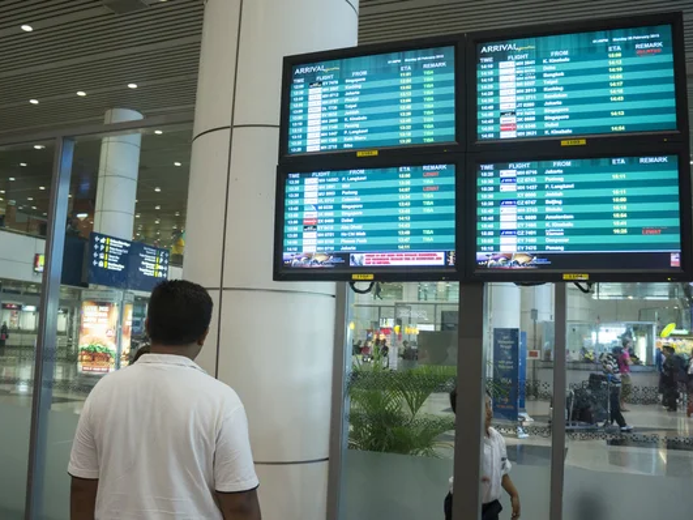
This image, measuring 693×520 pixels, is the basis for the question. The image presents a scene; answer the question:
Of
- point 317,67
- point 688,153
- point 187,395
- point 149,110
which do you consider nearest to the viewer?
point 187,395

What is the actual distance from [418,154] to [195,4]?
722 cm

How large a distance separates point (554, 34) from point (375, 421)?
219cm

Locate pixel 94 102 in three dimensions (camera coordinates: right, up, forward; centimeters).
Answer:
(-487, 304, 1274)

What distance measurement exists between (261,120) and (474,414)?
1714mm

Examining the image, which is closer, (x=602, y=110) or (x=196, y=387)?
(x=196, y=387)

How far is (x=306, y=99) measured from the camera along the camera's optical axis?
2567 mm

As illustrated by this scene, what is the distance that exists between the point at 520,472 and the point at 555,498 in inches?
8.3

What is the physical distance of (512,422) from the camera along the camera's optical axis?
11.3 feet

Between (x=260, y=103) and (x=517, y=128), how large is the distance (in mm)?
1401

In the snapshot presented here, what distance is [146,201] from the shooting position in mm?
15939

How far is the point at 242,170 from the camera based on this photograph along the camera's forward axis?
3.12 meters

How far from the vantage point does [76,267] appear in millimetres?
5872

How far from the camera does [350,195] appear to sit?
243 cm

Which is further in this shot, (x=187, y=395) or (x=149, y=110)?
(x=149, y=110)

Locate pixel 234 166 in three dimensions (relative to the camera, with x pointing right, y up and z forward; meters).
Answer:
(-0.54, 0.45, 3.14)

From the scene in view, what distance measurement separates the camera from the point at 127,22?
9.17 meters

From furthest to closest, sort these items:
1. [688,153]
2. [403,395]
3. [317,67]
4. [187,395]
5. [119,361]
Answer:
[119,361] > [403,395] > [317,67] > [688,153] > [187,395]

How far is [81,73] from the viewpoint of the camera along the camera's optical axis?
11.3m

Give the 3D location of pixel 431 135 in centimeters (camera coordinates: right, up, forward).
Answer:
(30, 45, 235)

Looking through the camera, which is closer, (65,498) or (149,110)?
(65,498)

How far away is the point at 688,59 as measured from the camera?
31.1ft

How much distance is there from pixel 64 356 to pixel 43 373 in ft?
0.81
